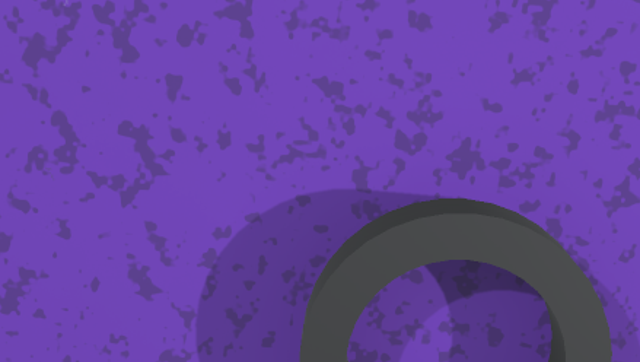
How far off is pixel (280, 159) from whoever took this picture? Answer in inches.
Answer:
13.6 inches
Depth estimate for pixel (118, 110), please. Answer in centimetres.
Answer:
34.3 centimetres
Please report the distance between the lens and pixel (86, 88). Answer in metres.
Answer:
0.342 metres
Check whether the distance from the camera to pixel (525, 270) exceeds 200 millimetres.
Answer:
yes
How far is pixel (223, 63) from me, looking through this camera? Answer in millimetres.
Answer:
339 millimetres
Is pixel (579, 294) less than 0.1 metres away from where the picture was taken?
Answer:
no
